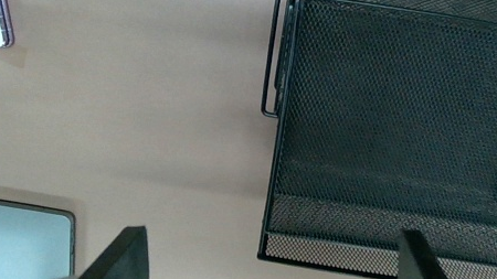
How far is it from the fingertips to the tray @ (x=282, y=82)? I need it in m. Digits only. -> 0.153
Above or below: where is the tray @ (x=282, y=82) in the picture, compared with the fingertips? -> above
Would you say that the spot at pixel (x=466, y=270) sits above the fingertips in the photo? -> no
